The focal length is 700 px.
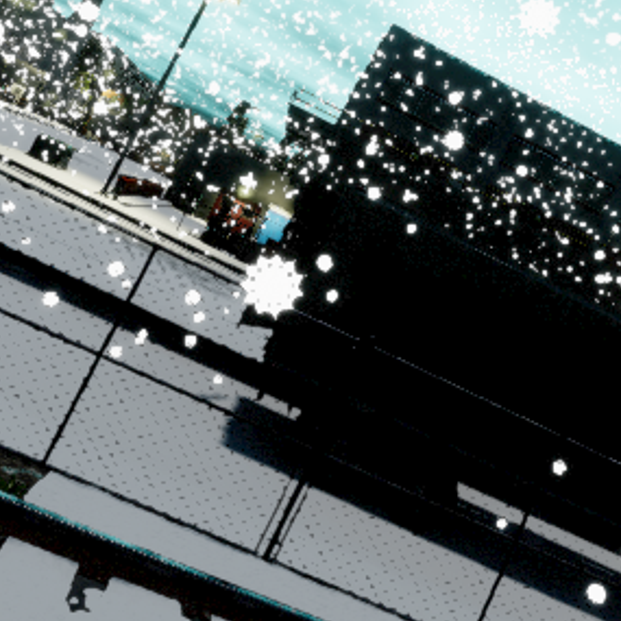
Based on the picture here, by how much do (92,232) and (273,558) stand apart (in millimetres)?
16164

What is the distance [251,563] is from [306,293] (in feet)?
13.7

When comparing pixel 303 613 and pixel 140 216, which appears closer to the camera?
pixel 303 613

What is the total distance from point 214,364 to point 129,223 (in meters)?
14.3

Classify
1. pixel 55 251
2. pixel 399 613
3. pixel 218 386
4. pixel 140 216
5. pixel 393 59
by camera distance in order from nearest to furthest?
1. pixel 399 613
2. pixel 218 386
3. pixel 55 251
4. pixel 140 216
5. pixel 393 59

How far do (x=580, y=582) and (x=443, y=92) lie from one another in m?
31.2

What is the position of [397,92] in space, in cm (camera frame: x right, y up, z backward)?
(501, 1252, -3782)

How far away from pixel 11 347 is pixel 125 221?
57.1ft

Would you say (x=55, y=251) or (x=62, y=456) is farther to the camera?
(x=55, y=251)

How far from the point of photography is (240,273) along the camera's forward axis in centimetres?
2751

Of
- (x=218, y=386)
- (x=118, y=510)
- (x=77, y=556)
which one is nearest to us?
(x=77, y=556)

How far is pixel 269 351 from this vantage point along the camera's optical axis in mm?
10506

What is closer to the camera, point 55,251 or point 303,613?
point 303,613

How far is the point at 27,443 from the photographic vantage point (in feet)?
22.5

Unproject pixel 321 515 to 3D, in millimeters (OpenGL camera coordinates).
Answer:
(204, -2436, -9400)

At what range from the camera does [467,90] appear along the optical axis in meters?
37.8

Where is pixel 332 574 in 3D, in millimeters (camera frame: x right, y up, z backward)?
(261, -2378, -7171)

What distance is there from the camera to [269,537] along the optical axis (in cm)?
732

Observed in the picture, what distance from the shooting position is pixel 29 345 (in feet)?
33.9

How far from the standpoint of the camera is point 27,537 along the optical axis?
204 inches

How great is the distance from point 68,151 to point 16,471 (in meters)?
28.2

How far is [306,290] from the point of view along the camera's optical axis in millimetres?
9872

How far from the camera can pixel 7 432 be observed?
6874 millimetres
